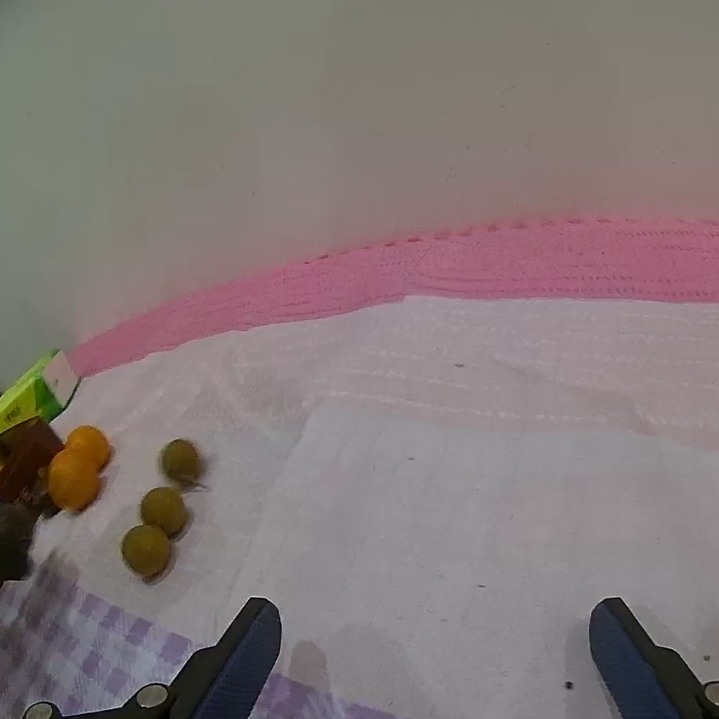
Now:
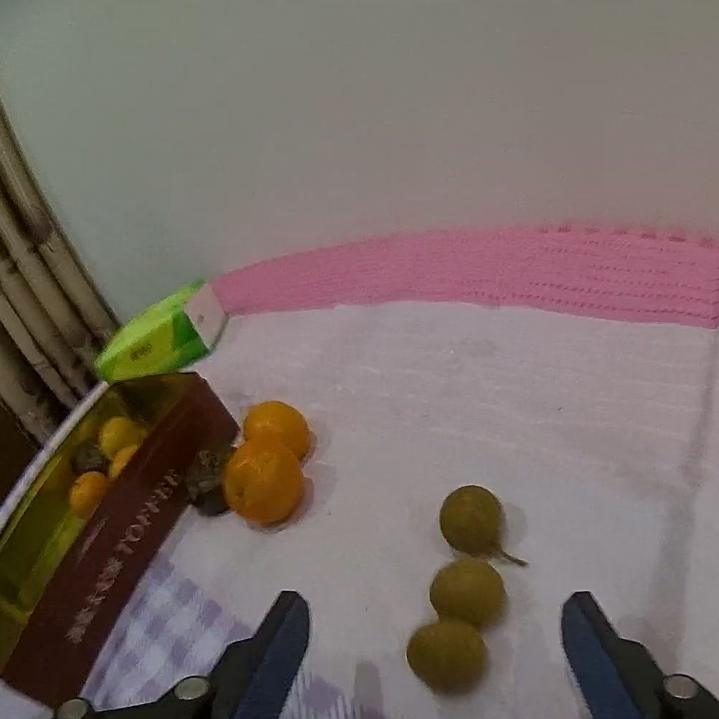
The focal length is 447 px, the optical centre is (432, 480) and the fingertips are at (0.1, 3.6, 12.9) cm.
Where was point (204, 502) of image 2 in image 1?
[44, 508]
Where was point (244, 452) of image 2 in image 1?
[58, 461]
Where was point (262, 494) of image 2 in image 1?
[70, 488]
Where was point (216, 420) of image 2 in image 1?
[52, 448]
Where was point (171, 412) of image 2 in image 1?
[20, 446]
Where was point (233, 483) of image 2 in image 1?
[53, 484]
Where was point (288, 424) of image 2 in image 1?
[92, 439]
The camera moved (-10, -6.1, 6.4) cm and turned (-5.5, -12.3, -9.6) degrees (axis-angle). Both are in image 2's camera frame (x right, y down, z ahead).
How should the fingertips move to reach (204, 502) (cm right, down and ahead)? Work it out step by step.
Match in image 1: (44, 508)
Lens distortion: too large to triangulate
Depth: about 22.3 cm
Right of the camera: about -12.5 cm
Down from the camera: about 1.2 cm
Offset = (right, down, depth) - fingertips = (-12.5, 1.2, 22.3) - (0.1, 3.6, 12.9) = (-12.6, -2.4, 9.4) cm
If I closed now, would that point be between the fingertips? no
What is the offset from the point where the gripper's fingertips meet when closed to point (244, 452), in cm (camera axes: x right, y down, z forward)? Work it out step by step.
Match in image 1: (58, 461)
Lens distortion: too large to triangulate
Depth: about 20.1 cm
Right of the camera: about -9.0 cm
Down from the camera: about -1.3 cm
Offset = (right, down, depth) - fingertips = (-9.0, -1.3, 20.1) - (0.1, 3.6, 12.9) = (-9.1, -4.9, 7.2) cm
If I closed now, would that point be between the fingertips? no
